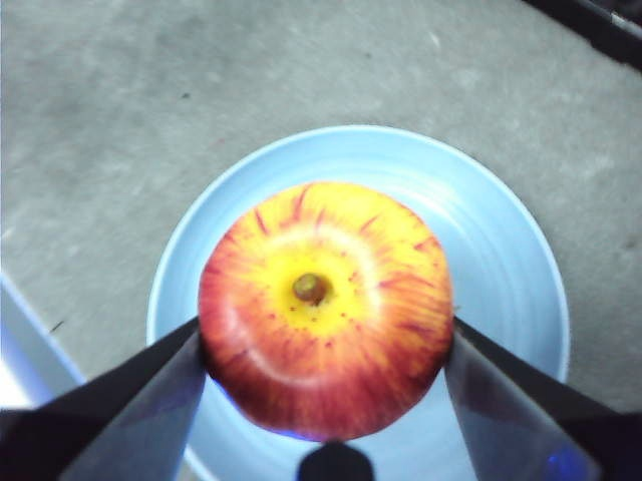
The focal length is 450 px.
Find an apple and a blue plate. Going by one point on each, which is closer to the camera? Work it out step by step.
Apple: pixel (326, 293), depth ≈ 10.3 cm
Blue plate: pixel (507, 281), depth ≈ 23.7 cm
Compare the depths: 10.3 < 23.7
Closer: apple
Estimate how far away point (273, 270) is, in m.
0.105
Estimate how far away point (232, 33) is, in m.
0.313
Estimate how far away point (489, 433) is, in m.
0.090
